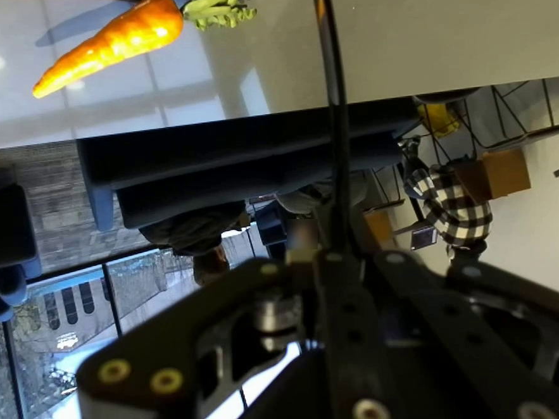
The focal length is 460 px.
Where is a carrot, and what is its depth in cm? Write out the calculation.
Location: (147, 27)
Endpoints: (39, 80), (179, 10)
Size in pixels = √((179 − 39)² + (80 − 10)²) = 157 px
True size ≈ 12.9 cm
Distance = focal length × true size ÷ size in pixels = 460 × 12.9 ÷ 157 = 37.8 cm
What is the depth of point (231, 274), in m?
0.117
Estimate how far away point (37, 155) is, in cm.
287.6
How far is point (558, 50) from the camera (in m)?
0.902
